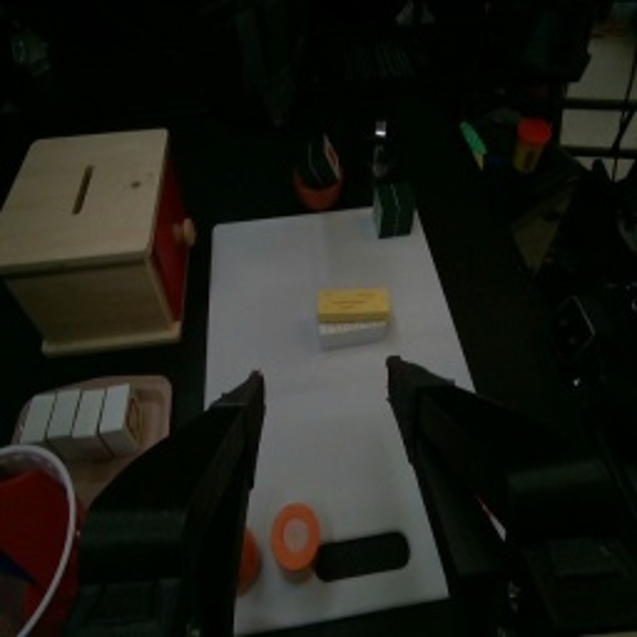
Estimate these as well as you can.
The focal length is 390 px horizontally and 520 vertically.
From the spot at pixel 160,521 to the yellow box @ 357,307 it is 0.33 m.
Taking depth into account, the spot at pixel 98,431 and the tabletop @ 474,250 are 0.41 m apart.
Seen from the camera, the yellow box @ 357,307 lies at a depth of 0.39 m.
Measured point to point, the spot at pixel 389,483 and the spot at pixel 73,282 are 0.31 m apart.
